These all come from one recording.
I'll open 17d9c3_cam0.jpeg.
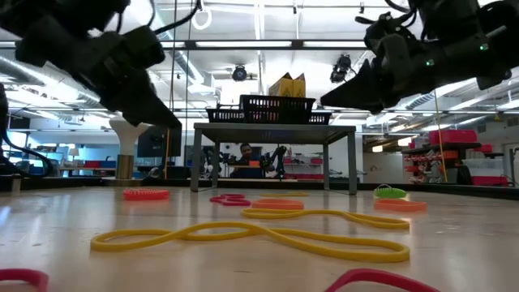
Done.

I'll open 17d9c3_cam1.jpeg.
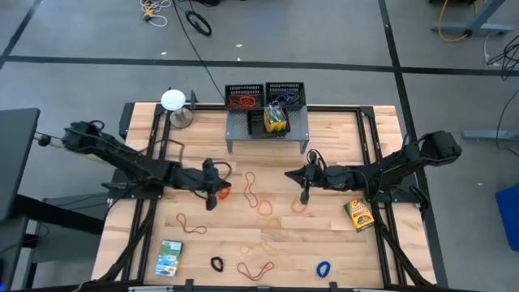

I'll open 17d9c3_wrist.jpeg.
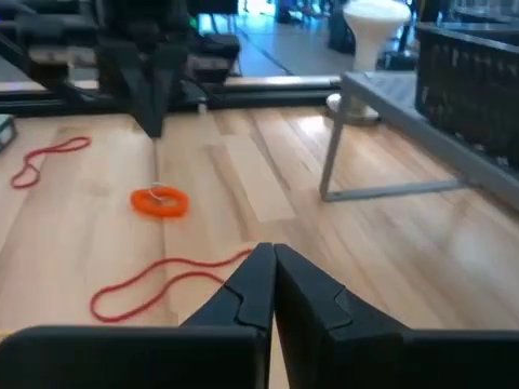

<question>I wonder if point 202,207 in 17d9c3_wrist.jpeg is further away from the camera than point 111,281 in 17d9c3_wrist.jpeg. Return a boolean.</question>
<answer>True</answer>
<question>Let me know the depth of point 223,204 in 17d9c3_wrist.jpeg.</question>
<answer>Close to 37.1 centimetres.</answer>
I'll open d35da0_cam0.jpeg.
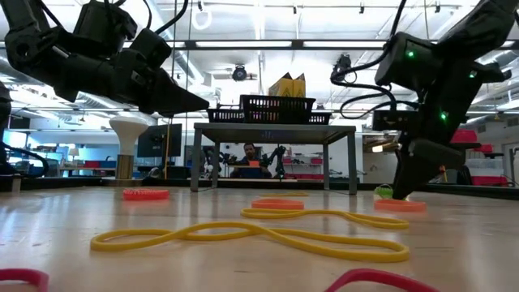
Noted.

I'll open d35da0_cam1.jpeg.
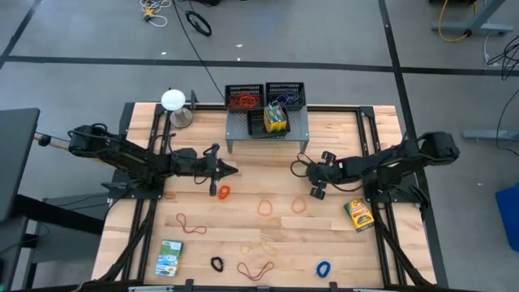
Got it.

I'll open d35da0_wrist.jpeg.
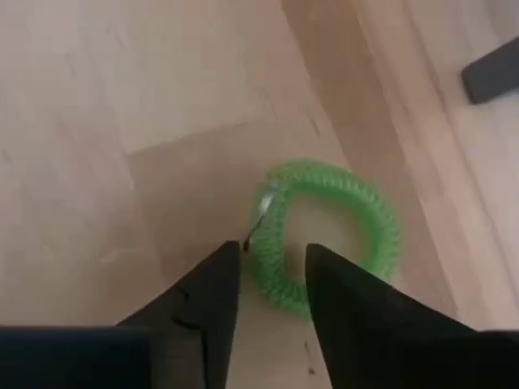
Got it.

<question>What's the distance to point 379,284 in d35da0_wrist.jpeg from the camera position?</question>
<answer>7.8 centimetres or so.</answer>
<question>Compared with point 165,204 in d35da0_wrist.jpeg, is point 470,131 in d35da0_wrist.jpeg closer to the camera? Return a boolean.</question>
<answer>False</answer>
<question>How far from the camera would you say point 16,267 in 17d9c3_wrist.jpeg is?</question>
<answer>27.7 centimetres.</answer>
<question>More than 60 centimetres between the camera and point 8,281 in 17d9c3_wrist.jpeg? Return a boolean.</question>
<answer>False</answer>
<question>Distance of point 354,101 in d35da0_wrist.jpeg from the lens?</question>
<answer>Approximately 12.0 centimetres.</answer>
